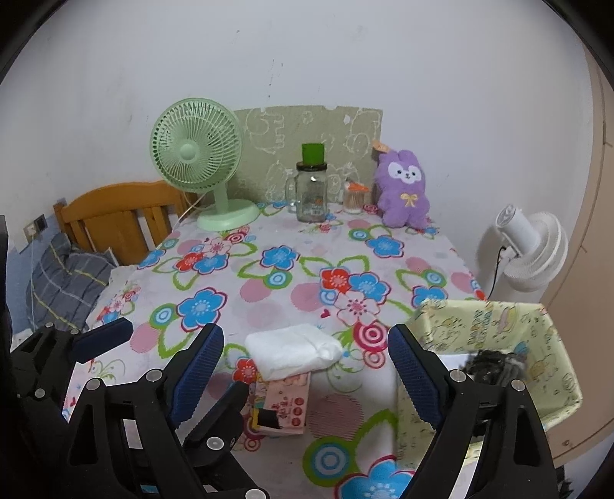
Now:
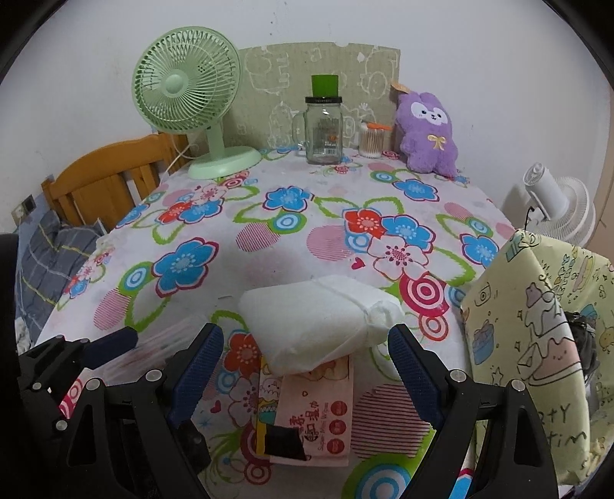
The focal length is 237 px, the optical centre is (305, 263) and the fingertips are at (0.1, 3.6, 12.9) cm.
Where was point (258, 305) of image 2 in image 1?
[256, 343]
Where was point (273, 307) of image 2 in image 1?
[264, 344]
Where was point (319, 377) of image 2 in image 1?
[289, 384]
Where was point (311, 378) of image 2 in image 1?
[284, 384]
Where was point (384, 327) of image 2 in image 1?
[328, 359]
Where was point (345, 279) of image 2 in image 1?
[310, 327]
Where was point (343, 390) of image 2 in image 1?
[302, 392]
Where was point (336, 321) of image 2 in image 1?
[298, 354]
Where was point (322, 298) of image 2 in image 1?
[293, 339]
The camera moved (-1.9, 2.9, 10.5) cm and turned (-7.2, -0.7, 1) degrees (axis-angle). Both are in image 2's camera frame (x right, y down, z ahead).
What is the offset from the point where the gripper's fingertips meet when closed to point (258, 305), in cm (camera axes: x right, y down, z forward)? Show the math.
Same point in image 1: (256, 343)
Lens distortion: small
With the camera's turn undone = (256, 343) rotated by (7.2, 0.7, -1) degrees = (262, 312)
Disparity in y = 312 - 305 = 7 px, too small to triangulate
Depth by eye ≈ 14.5 cm
Right of the camera = (x - centre x) · depth / focal length = (258 - 305) · 14.5 / 237 = -2.9 cm
Down from the camera = (y - centre y) · depth / focal length = (305 - 263) · 14.5 / 237 = 2.6 cm
Offset = (right, down, depth) - fingertips = (-2.9, 2.6, 14.5) - (0.1, 3.6, 12.9) = (-3.0, -1.0, 1.6) cm
Would closing now pinch that exact spot? no
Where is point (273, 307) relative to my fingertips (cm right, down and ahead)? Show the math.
Same point in image 1: (264, 344)
Lens distortion: small
With the camera's turn undone = (264, 344) rotated by (7.2, 0.7, -1) degrees = (269, 312)
Disparity in y = 312 - 307 = 5 px, too small to triangulate
Depth by eye ≈ 14.0 cm
Right of the camera = (x - centre x) · depth / focal length = (273 - 305) · 14.0 / 237 = -1.9 cm
Down from the camera = (y - centre y) · depth / focal length = (307 - 263) · 14.0 / 237 = 2.6 cm
Offset = (right, down, depth) - fingertips = (-1.9, 2.6, 14.0) - (0.1, 3.6, 12.9) = (-2.0, -1.0, 1.1) cm
Would closing now pinch that exact spot? maybe
